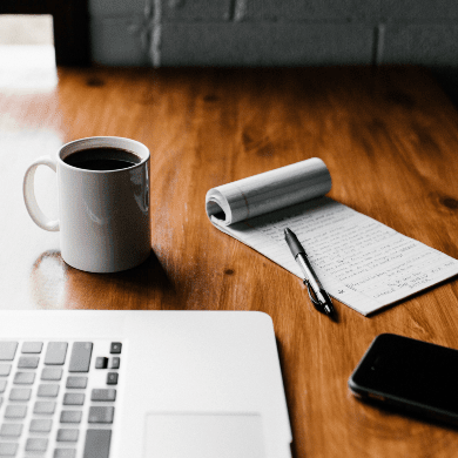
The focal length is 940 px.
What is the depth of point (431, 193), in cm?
81.0
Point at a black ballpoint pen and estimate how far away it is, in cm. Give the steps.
Position in the image: (309, 276)
Opposite edges: (285, 228), (331, 317)
Span in the image = √((331 - 285)² + (317 - 228)²) = 100 px
Real span ≈ 7.1 cm
Distance = focal length × real span / span in the image = 940 × 7.1 / 100 = 66.7 cm
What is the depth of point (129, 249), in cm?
67.7
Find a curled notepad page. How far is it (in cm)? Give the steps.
Position in the image: (268, 192)
Opposite edges: (207, 210), (329, 173)
Span in the image = √((329 - 207)² + (210 - 173)²) = 127 px
Real span ≈ 10.4 cm
Distance = focal length × real span / span in the image = 940 × 10.4 / 127 = 77.0 cm
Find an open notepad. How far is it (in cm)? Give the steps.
Position in the image: (327, 237)
Opposite edges: (214, 188), (432, 284)
Span in the image = √((432 - 214)² + (284 - 188)²) = 238 px
Real span ≈ 18.7 cm
Distance = focal length × real span / span in the image = 940 × 18.7 / 238 = 73.9 cm
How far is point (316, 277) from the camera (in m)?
0.67
